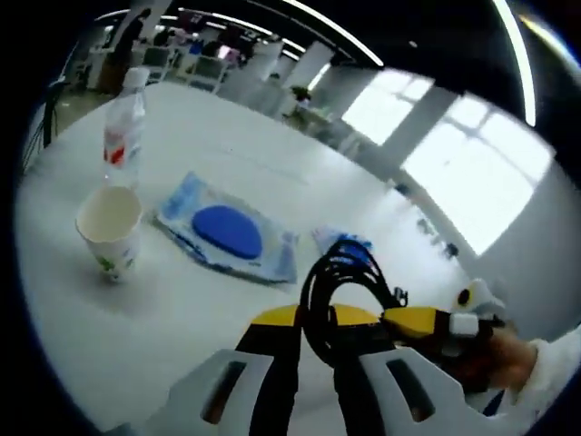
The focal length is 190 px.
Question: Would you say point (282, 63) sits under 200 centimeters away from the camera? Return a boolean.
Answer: false

